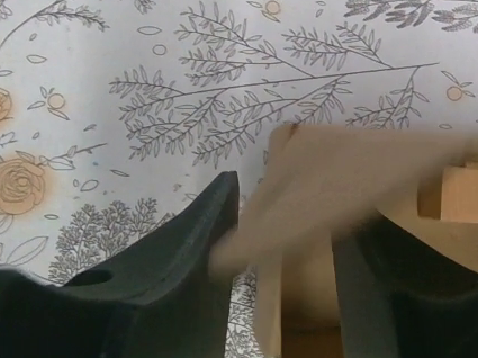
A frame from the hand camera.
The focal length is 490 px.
[request] Which half of the photo would you search to find the small wooden block seen at (468, 182), right or left?
[reply] right
[request] I want a half-size crop that excludes the small wooden block seen at (468, 182). Which half do I discard, right or left?
[reply] right
